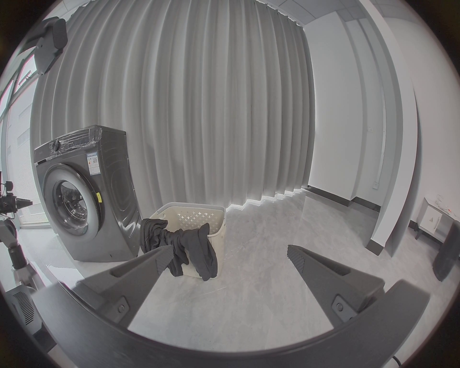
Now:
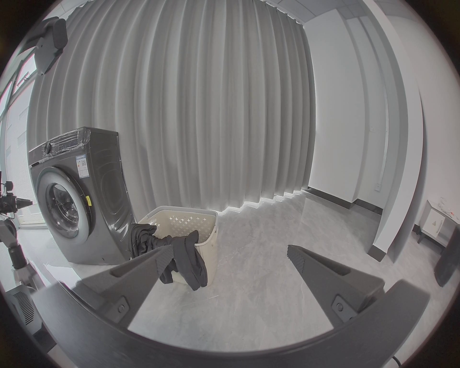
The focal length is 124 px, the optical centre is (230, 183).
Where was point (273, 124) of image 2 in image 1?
[274, 125]
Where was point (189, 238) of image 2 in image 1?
[201, 229]
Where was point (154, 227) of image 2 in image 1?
[166, 221]
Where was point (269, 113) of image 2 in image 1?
[270, 114]
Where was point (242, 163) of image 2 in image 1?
[245, 162]
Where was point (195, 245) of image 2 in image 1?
[208, 236]
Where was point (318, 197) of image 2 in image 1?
[317, 195]
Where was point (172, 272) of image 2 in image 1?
[183, 264]
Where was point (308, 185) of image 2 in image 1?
[308, 183]
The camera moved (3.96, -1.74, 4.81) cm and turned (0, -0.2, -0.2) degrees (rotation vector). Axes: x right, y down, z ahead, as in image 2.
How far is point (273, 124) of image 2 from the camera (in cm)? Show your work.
Same point in image 1: (274, 125)
Lens distortion: too large to triangulate
Depth by eye ≈ 122.3 cm
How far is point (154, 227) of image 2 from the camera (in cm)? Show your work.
Same point in image 1: (166, 221)
Lens distortion: too large to triangulate
Depth by eye ≈ 50.6 cm
